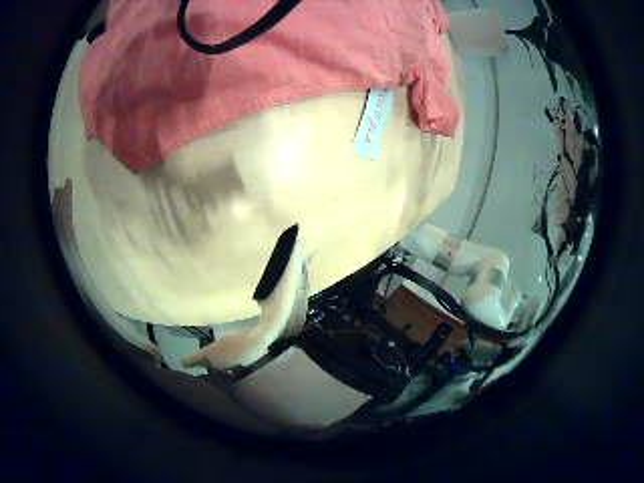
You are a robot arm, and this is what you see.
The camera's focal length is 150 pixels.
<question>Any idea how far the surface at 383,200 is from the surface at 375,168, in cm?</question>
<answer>5.9 cm</answer>
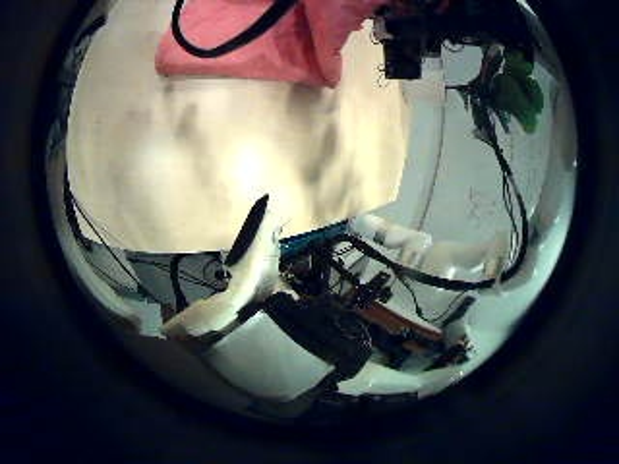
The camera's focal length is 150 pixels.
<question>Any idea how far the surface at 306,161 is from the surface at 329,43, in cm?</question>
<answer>23.3 cm</answer>
